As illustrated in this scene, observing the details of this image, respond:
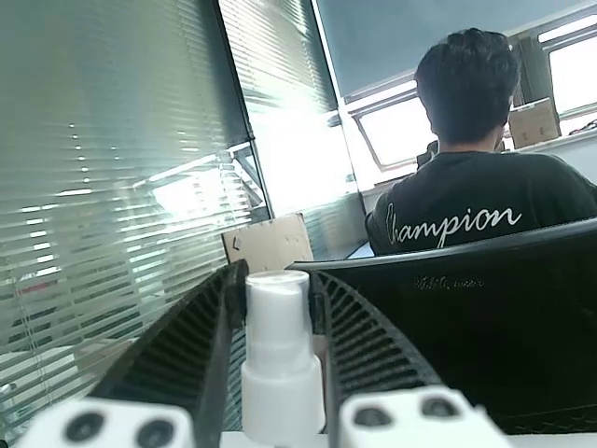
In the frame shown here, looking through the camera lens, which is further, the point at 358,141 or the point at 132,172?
the point at 358,141

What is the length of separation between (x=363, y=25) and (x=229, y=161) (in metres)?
1.117

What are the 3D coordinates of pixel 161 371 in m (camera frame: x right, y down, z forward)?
(-0.031, 0.032, 0.091)

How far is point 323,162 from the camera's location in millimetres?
1847

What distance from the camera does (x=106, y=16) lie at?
40.14 inches

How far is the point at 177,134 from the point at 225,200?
231mm

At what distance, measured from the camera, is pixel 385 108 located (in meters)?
2.180

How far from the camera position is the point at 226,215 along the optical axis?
1.249 m

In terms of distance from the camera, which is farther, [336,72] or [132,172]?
[336,72]

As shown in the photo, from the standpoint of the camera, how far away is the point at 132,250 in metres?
0.960

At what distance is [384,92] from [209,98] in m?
1.115

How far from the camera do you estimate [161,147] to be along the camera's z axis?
42.87 inches

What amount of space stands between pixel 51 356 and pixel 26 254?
0.632 ft

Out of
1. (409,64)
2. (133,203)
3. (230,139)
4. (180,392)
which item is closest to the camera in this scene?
(180,392)

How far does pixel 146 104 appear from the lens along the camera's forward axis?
3.524ft

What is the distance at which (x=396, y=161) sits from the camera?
2.203 metres

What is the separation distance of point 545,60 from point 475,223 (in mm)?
1457

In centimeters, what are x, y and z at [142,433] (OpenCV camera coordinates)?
(-2.8, 3.5, 7.1)

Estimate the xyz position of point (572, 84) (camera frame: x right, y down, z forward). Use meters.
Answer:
(1.107, -0.581, 1.748)

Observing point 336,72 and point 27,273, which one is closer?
point 27,273

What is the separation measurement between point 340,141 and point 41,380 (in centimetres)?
159.7

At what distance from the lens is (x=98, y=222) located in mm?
903

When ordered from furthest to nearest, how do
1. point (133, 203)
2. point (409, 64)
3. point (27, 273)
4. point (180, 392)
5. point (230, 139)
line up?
1. point (409, 64)
2. point (230, 139)
3. point (133, 203)
4. point (27, 273)
5. point (180, 392)
